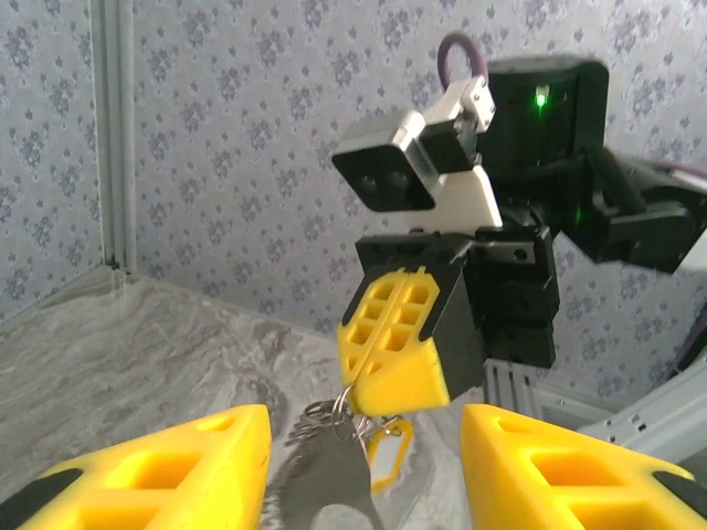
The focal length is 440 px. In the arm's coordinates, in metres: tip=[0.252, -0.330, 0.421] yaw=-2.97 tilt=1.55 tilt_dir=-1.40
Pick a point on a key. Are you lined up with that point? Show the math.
Key: at (387, 453)
Where the gripper would land, going straight down: below the picture
Error right in the picture ≈ 0.031 m
Error up in the picture ≈ 0.076 m
Picture right, in the arm's axes = (cos(yaw), sin(yaw)) = (cos(-2.97), sin(-2.97)) = (-0.985, -0.171)
Picture up, in the arm's axes = (-sin(yaw), cos(yaw)) = (0.171, -0.985)
Move = error right × picture right + error up × picture up = 0.031 × (-0.985, -0.171) + 0.076 × (0.171, -0.985) = (-0.018, -0.080) m
Target = tip + move = (0.252, -0.330) + (-0.018, -0.080) = (0.234, -0.410) m
Distance to move = √((-0.018)² + (-0.080)²) = 0.082 m
Lined up (within 0.02 m)? 0.082 ≥ 0.02, so no
